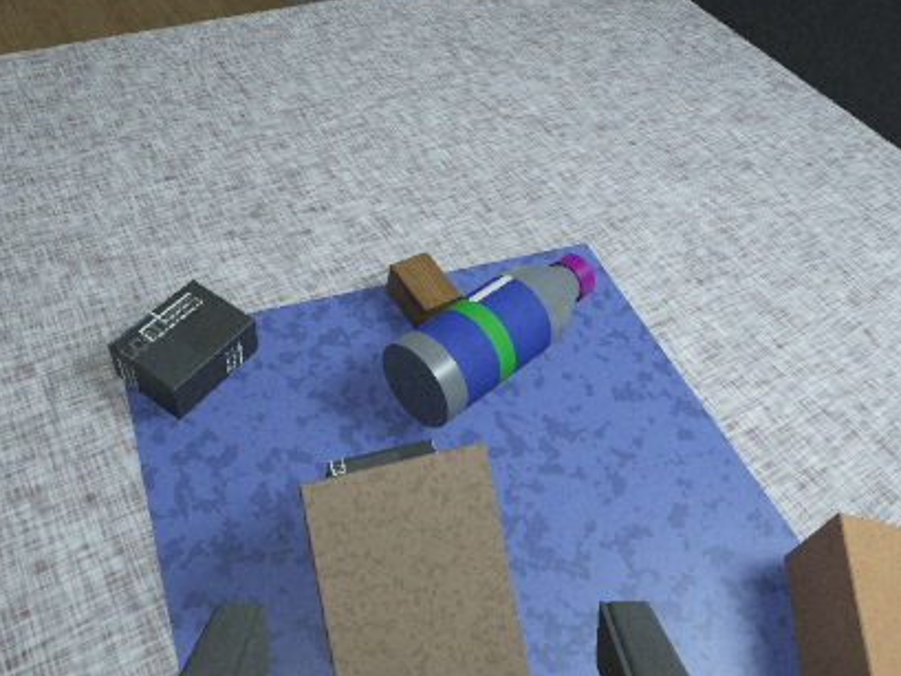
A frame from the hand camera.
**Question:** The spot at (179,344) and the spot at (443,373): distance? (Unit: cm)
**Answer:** roughly 15 cm

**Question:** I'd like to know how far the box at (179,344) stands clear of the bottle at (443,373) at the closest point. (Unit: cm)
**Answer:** roughly 8 cm

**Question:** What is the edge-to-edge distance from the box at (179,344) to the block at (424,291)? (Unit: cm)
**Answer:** roughly 9 cm

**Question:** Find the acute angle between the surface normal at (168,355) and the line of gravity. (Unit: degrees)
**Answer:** roughly 0 deg

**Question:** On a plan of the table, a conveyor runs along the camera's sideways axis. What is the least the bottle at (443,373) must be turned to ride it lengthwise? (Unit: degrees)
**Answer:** roughly 44 deg

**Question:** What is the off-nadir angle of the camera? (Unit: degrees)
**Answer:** roughly 40 deg

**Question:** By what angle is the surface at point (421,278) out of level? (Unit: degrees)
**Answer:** roughly 0 deg

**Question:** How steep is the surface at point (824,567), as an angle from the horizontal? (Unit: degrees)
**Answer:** roughly 90 deg

